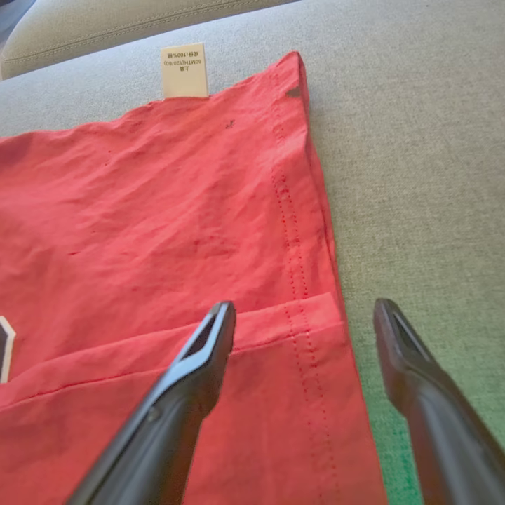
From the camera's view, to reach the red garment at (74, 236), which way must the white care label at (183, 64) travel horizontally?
left
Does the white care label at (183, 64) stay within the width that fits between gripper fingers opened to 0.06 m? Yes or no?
Yes
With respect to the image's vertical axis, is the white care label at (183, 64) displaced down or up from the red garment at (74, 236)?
up
